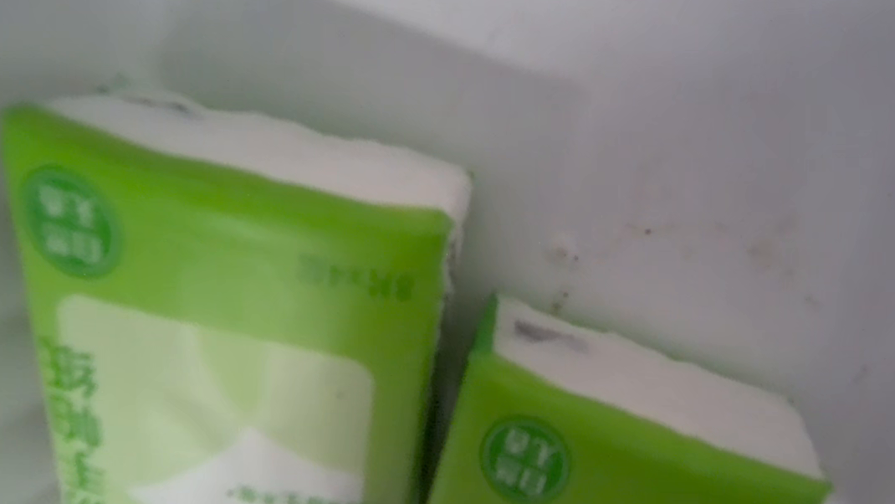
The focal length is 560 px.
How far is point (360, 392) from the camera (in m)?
0.079
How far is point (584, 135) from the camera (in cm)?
9.2
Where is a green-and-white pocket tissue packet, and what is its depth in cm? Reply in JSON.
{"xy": [235, 249], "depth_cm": 7.1}
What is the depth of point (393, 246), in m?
0.072
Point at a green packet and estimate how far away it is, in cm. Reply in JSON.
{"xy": [631, 489], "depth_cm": 7.8}
